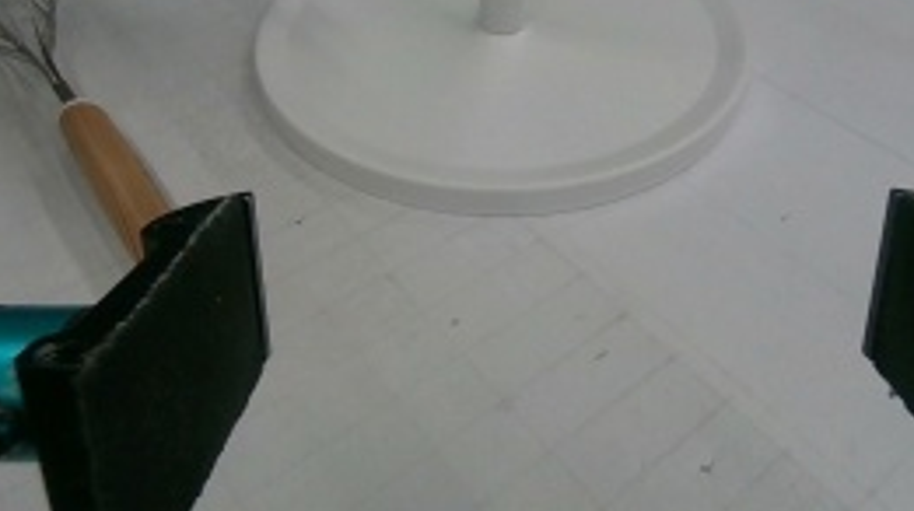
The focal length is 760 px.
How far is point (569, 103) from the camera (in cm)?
28.8
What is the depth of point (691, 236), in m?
0.253
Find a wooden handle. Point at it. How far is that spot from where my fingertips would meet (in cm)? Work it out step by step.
Where the fingertips would meet: pixel (546, 246), depth ≈ 11.2 cm
Wooden handle: pixel (134, 197), depth ≈ 23.8 cm
Ahead = object depth - fingertip depth = 23.8 - 11.2 = 12.6 cm
Right of the fingertips ≈ -11.9 cm
Down from the fingertips ≈ -0.8 cm
Total distance = sqrt(ahead^2 + right^2 + down^2) = sqrt(12.6^2 + (-11.9)^2 + (-0.8)^2) = 17.3 cm
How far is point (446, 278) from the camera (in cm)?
24.1
